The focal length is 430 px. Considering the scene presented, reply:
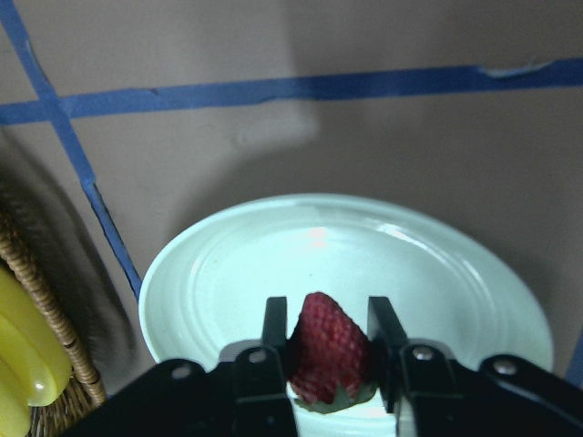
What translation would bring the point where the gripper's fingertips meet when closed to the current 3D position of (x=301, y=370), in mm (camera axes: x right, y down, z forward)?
(-11, 11, -20)

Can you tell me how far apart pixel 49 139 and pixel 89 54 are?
0.051 metres

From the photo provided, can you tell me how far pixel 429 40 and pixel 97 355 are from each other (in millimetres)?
283

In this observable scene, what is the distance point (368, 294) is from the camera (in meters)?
0.207

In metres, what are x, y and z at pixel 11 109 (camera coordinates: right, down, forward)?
(-0.128, -0.048, 0.189)

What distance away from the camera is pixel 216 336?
24.3cm

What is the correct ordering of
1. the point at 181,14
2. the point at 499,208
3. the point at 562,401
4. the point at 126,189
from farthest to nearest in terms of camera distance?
the point at 126,189
the point at 499,208
the point at 181,14
the point at 562,401

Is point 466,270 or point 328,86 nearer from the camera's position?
point 328,86

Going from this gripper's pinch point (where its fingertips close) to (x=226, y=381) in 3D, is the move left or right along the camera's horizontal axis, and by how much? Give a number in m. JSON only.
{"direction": "left", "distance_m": 0.029}

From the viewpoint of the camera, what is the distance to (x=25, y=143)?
7.80 inches

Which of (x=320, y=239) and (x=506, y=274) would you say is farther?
(x=320, y=239)

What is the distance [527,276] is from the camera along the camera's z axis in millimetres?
193

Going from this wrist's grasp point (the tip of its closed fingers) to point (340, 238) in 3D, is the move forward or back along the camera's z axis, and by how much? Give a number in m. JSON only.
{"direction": "forward", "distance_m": 0.027}

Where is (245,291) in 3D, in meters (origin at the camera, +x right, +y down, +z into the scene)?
(-0.027, 0.039, 0.220)

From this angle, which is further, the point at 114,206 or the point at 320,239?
the point at 114,206

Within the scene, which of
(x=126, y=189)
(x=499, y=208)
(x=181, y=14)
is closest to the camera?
(x=181, y=14)

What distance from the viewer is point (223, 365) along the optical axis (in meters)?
0.108

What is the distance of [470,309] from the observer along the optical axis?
19.6cm

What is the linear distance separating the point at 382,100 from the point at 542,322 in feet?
0.380

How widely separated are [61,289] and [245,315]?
4.64 inches

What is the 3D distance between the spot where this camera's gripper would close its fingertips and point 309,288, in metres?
0.053

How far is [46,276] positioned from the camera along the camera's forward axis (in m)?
0.252

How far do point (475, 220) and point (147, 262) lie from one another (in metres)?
0.168

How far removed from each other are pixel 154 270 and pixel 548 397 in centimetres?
16.1

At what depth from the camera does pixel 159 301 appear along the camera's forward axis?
0.218 meters

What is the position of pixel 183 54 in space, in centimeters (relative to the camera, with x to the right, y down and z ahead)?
(-4.3, -6.1, 16.1)

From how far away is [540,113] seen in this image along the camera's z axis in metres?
0.151
